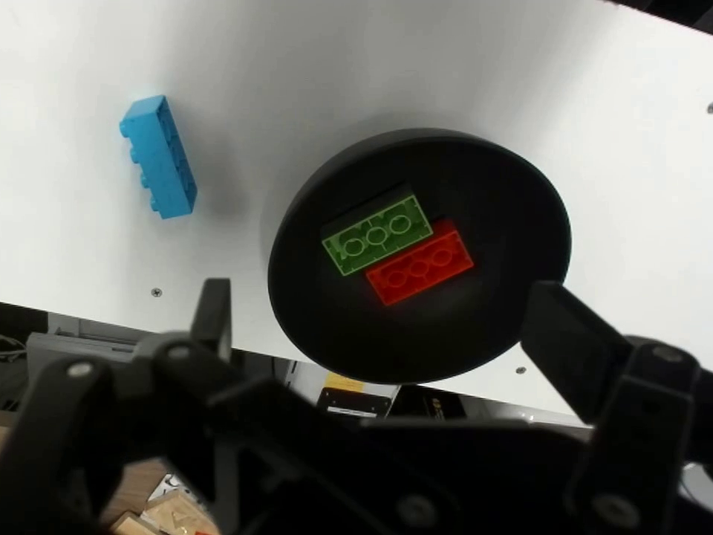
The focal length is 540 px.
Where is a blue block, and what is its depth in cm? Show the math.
Pixel: (160, 157)
Endpoints: (138, 100), (178, 216)
Size in pixels = √((178 - 138)² + (216 - 100)²) = 123 px
Real size ≈ 6.9 cm
Distance = focal length × real size / size in pixels = 540 × 6.9 / 123 = 30.3 cm
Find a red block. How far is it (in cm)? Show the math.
Pixel: (422, 268)
Endpoints: (375, 291), (462, 240)
Size in pixels = √((462 - 375)² + (291 - 240)²) = 101 px
Real size ≈ 6.5 cm
Distance = focal length × real size / size in pixels = 540 × 6.5 / 101 = 34.8 cm
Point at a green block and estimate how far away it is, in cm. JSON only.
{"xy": [378, 235], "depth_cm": 34.6}
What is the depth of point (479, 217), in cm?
34.2
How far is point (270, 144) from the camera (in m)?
0.33
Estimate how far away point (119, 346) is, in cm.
115.2
